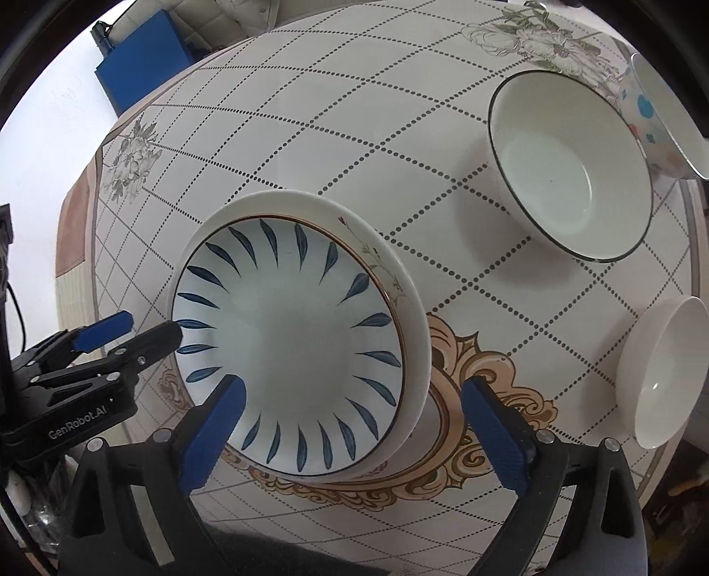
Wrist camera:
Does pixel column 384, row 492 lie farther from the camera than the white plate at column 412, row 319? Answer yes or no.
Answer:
yes
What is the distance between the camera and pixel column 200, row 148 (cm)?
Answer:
The camera is 20.7 cm from pixel column 200, row 148.
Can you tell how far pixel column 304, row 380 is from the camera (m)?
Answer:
About 0.177 m.
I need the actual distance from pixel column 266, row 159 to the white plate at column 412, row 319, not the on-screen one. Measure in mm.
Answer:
Around 167 mm.
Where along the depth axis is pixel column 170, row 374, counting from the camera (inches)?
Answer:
9.8 in, roughly.
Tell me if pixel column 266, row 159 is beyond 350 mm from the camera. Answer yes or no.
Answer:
no
